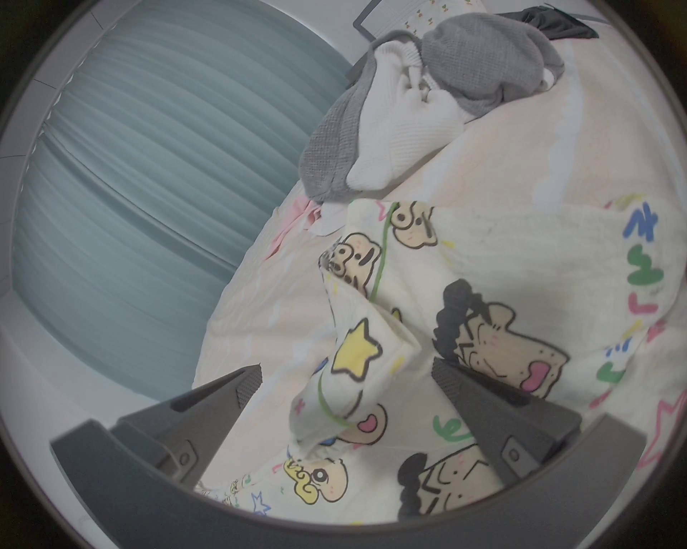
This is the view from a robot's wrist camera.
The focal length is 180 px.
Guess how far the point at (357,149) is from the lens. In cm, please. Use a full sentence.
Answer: From the viewpoint of this photo, the point at (357,149) is 12.9 cm away.
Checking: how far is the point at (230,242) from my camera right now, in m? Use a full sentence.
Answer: The camera sees the point at (230,242) at a depth of 1.071 m.
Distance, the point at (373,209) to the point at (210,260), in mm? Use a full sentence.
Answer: The point at (210,260) lies at a distance from the point at (373,209) of about 1287 mm.
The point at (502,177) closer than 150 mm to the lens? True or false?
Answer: True
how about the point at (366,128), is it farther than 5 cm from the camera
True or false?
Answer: True
